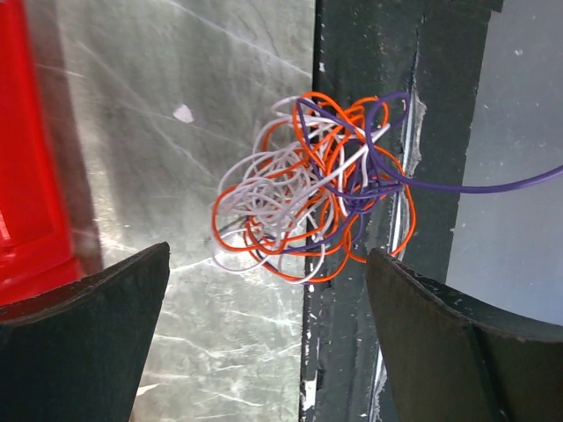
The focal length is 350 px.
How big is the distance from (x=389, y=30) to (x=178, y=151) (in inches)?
5.55

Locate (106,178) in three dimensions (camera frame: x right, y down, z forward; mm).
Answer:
(-91, -18, 180)

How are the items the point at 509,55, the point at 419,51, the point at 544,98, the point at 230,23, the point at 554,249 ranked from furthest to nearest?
1. the point at 554,249
2. the point at 544,98
3. the point at 509,55
4. the point at 419,51
5. the point at 230,23

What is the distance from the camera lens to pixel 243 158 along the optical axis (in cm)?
19.9

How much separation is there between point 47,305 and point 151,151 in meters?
0.115

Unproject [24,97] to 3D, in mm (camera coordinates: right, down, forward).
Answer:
(-99, -45, 132)

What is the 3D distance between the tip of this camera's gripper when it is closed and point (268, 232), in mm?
62

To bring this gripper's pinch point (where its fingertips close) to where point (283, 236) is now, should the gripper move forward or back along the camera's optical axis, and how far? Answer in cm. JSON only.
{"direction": "forward", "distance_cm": 6.5}

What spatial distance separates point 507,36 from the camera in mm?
224

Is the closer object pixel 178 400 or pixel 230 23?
pixel 230 23

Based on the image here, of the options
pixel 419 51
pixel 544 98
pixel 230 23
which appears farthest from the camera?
pixel 544 98

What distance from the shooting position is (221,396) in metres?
0.244

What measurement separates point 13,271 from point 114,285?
6.5 centimetres

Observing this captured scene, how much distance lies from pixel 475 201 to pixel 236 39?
205 millimetres

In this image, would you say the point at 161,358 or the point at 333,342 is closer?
the point at 161,358

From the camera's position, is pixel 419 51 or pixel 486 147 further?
pixel 486 147

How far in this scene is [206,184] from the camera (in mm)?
197

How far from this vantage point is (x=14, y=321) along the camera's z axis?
0.069m

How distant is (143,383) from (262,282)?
101mm

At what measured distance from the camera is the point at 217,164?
19.5 cm

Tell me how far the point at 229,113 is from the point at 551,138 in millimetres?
250

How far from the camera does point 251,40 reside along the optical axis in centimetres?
18.2

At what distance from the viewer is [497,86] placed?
0.767 ft

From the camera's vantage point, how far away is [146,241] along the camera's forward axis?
0.642 ft

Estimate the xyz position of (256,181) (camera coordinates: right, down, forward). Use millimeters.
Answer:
(-14, -18, 201)

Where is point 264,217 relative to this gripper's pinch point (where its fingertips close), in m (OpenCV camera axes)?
(-0.004, -0.015, 0.055)

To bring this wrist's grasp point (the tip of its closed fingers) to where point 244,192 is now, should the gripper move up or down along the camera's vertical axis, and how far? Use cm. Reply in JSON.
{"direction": "up", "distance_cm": 3.0}
